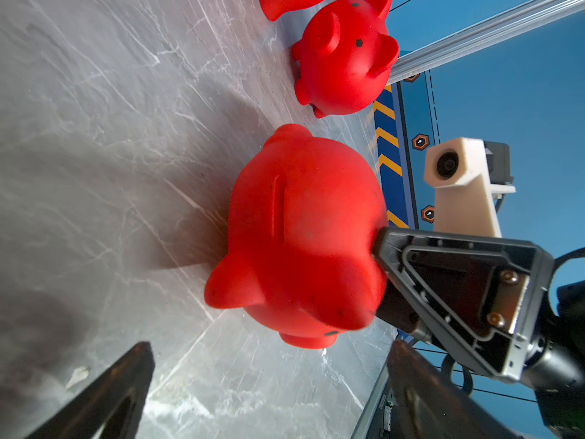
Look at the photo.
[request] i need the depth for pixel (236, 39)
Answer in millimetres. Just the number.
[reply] 204
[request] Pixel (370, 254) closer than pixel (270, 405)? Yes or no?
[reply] yes
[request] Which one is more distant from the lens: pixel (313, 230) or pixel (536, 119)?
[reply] pixel (536, 119)
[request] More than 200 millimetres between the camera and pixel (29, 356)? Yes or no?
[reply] no
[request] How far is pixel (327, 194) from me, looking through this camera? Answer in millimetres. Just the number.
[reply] 124
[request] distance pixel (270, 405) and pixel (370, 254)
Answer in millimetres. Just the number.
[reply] 153
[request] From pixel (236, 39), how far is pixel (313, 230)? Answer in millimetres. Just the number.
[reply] 180
